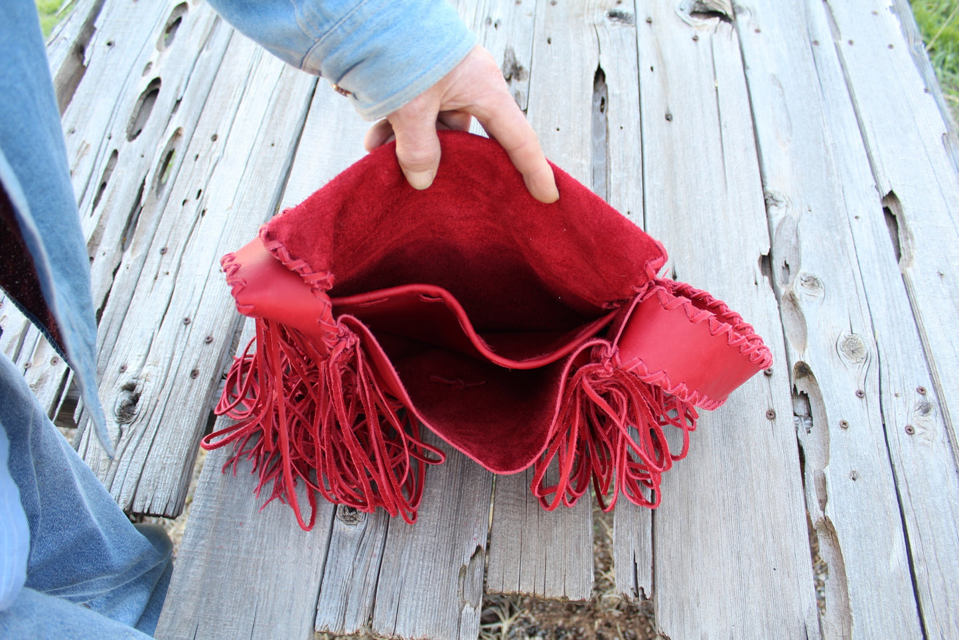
I need to know: is the red leather handbag over 40cm from the camera? Reply YES or NO.
YES
need distance the red leather handbag near (467,338) to the surface at (847,64)
Give it in centimetres. No need to be exact.
52
How far into the scene is the surface at (847,64), counting from the camera (centimetres)? No need to be exact.
82
How much distance lies between the surface at (868,30) and the surface at (927,537), point to point (centimetres)? No need to be exact.
53
How far from the camera would you say the surface at (927,537) is (centimetres)? No need to be exact.
58
Of the surface at (574,265) and the surface at (868,30), which is a longer way from the camera?
surface at (868,30)
